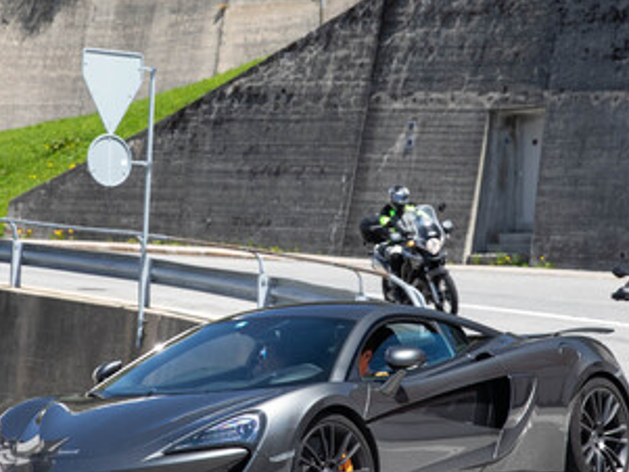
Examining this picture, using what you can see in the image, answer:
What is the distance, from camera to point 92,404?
401 inches

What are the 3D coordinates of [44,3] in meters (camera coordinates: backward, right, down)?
(-77.64, -11.18, -9.67)

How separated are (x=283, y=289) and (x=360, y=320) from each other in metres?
9.19

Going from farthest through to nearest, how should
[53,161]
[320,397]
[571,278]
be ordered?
1. [53,161]
2. [571,278]
3. [320,397]

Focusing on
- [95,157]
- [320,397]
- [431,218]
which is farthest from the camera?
[431,218]

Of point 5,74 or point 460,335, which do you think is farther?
point 5,74

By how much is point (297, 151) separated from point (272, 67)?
2675mm

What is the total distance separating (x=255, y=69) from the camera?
5294 cm

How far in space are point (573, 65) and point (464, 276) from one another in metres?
11.3

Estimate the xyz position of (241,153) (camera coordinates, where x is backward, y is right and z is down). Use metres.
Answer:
(-52.70, -2.05, -2.32)

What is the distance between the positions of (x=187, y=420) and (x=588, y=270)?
34.3m

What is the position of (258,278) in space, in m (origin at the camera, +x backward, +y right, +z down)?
(-19.52, -0.59, 0.45)

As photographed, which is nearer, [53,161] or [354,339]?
[354,339]

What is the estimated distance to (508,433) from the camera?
11.1 metres

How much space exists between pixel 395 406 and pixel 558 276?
26328 mm

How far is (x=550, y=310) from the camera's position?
2658cm

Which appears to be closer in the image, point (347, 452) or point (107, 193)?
point (347, 452)

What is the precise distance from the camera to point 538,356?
11417 millimetres

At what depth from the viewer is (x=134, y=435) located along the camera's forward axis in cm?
956

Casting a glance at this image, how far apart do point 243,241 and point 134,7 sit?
25.8m

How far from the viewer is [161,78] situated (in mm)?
74331

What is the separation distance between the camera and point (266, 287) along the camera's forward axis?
19.3 m

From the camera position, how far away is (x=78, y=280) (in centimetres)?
2891
